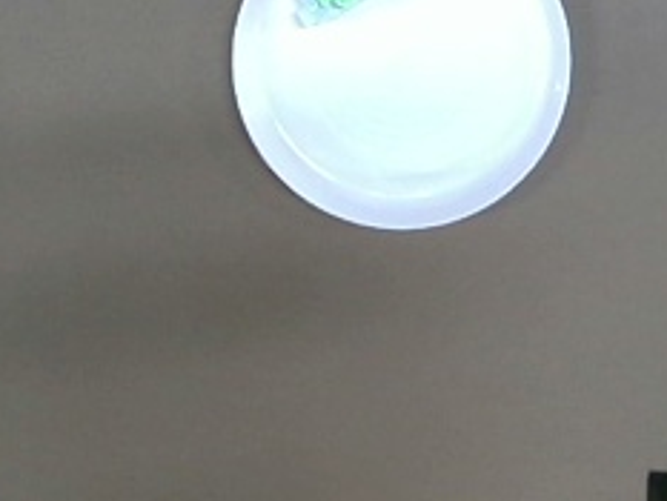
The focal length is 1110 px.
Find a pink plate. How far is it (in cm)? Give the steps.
Position in the image: (405, 104)
Endpoints: (230, 61), (571, 61)
Span in the image = 571 - 230 = 341 px
Physical span ≈ 18.6 cm
Distance from the camera = focal length · physical span / span in the image = 1110 · 18.6 / 341 = 60.5 cm
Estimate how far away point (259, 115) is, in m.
0.615
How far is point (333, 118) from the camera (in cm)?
62.1
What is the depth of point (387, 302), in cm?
63.5
